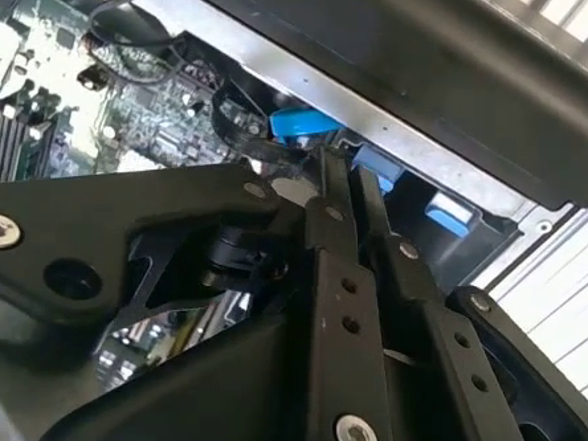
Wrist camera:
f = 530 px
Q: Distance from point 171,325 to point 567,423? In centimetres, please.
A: It's about 40.3 cm.
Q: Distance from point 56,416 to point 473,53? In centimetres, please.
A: Just about 13.2 cm.
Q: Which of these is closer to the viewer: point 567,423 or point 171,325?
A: It's point 567,423.
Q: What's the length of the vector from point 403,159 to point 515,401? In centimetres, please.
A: Straight line: 8.4 cm.
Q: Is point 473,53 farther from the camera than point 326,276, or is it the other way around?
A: Point 473,53, by depth.
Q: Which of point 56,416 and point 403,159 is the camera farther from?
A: Point 403,159.
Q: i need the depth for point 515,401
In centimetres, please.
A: 10.2 cm.
